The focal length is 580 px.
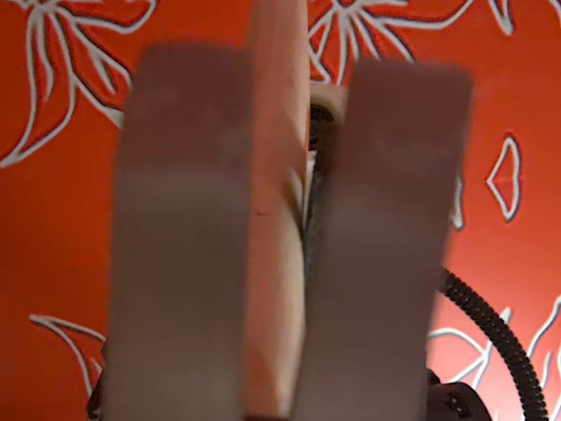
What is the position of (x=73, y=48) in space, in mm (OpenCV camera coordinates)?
(-217, -156, 599)

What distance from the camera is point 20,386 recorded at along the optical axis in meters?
0.637

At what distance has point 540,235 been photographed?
70.9 centimetres

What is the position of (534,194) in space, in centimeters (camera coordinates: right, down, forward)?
(28.4, -1.3, 70.1)

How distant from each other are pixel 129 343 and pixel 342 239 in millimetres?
22

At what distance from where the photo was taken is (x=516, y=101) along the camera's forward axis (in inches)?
26.86

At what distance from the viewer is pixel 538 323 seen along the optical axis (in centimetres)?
72.6

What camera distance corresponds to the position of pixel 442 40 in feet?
2.168

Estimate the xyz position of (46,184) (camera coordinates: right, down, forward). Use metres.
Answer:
(-0.257, -0.026, 0.613)

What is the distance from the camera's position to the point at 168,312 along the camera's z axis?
5.2cm

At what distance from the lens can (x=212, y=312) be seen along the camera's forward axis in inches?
2.03

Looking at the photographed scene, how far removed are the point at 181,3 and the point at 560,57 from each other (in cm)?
41.2

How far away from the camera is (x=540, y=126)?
2.267ft

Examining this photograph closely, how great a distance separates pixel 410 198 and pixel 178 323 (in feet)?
0.076

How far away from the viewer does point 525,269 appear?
2.338ft
